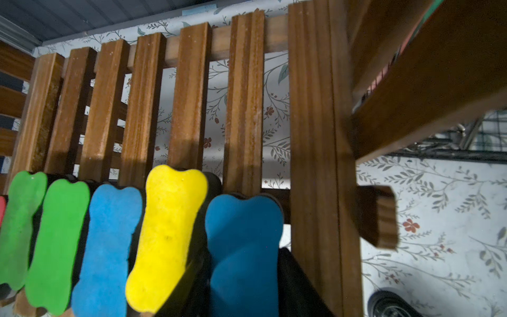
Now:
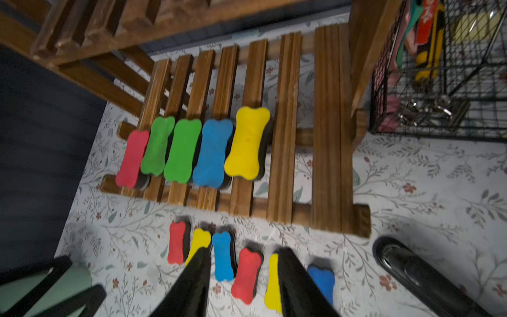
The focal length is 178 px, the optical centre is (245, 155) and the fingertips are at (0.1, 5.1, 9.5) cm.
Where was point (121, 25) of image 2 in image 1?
out of view
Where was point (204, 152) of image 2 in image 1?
[92, 254]
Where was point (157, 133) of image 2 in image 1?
[17, 203]
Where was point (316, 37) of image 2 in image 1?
[290, 20]
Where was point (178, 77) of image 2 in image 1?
[69, 89]
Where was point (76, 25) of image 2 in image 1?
out of view
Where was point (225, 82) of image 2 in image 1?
[143, 101]
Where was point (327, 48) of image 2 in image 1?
[309, 44]
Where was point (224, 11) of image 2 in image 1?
out of view
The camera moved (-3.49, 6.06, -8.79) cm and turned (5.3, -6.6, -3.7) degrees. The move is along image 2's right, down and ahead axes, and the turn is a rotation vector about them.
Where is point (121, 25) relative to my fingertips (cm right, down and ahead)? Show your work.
In image 1: out of view, so can't triangulate
Estimated depth ≈ 13.0 cm
Right of the camera ≈ -9.0 cm
Down from the camera ≈ -8.9 cm
From the fingertips = (right, down, depth) − fingertips = (-9.0, -8.9, 13.0) − (0.1, 5.1, 9.5) = (-9.1, -14.0, 3.5) cm
Between the fingers? no
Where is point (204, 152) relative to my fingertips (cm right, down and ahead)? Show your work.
In image 1: (92, 254)
Lens distortion: small
With the camera's turn undone = (92, 254) rotated by (-5.3, 6.6, 3.7) degrees = (112, 257)
Shift in y = 257 − 152 = 105 px
Pixels from centre = 257 − 155 = 102 px
Depth = (focal length × move down − pixels from centre × move ahead) / shift = (178 × 6.06 − 102 × (-8.79)) / 105 = (1078.68 − (-896.58)) / 105 = 1975.26 / 105 = 18.8 cm
Right of the camera = (x − centre x) × depth / focal length = (204 − 245) × 18.8 / 178 = -4.3 cm
Down from the camera = (y − centre y) × depth / focal length = (152 − 155) × 18.8 / 178 = -0.3 cm
From the fingertips = (right, down, depth) − fingertips = (-4.3, -0.3, 18.8) − (0.1, 5.1, 9.5) = (-4.4, -5.4, 9.3) cm
Between the fingers? no
